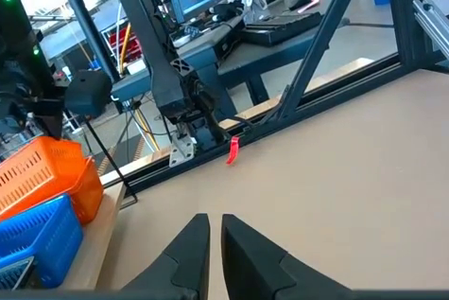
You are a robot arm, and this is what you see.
[request] Splitting the image down the middle, would the left piece hold more or less of the black basket at 5,277 than the right piece?
[reply] more
[request] To hold on to the orange basket at 48,170 for as long as possible while panning, which way should the camera go, left or right?
[reply] left
[request] If you stood beside the camera facing the same way as the lens, which side is the orange basket at 48,170 on, left or right?
[reply] left
